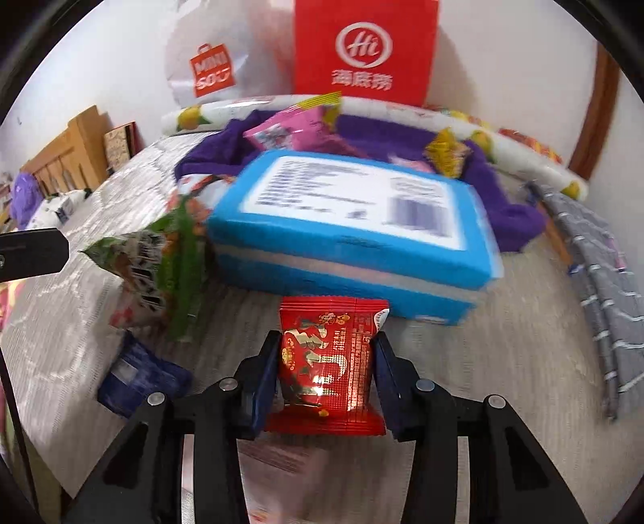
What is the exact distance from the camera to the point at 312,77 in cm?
32.1

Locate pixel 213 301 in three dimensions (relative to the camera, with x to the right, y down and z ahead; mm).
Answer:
(-74, 18, 148)

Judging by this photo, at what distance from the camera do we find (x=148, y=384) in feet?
0.31

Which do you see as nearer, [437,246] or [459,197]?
[437,246]

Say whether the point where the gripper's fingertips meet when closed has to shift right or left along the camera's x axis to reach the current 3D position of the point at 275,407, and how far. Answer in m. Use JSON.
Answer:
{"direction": "left", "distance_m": 0.023}

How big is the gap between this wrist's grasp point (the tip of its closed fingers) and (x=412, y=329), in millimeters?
52

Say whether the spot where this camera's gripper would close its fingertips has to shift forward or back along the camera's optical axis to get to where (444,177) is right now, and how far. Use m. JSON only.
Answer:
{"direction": "forward", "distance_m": 0.021}

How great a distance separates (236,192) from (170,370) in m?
0.10

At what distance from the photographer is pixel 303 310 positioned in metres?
0.11

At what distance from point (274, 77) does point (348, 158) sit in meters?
0.34

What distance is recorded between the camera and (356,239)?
0.359 ft

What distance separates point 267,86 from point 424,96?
0.27 metres

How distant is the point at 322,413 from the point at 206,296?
108 millimetres

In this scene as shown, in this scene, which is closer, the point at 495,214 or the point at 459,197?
the point at 459,197

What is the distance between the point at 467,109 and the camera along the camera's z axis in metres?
0.38

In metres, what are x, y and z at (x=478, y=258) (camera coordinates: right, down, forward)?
(0.074, -0.008, 0.105)

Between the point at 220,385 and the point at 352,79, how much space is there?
438 mm

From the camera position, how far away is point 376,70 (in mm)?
291

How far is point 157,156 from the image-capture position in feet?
1.02

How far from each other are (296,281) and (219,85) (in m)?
0.41

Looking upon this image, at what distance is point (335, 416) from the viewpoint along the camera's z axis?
84 mm

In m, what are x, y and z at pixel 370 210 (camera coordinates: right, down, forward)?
(0.021, -0.032, 0.119)

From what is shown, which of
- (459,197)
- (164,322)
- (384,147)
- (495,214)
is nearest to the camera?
(164,322)

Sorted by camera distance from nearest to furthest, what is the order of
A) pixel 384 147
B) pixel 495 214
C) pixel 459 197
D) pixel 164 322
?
pixel 164 322, pixel 459 197, pixel 495 214, pixel 384 147

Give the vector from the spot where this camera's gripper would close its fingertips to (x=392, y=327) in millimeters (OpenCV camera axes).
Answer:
(38, -4, 14)

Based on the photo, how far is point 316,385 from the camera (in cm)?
8.9
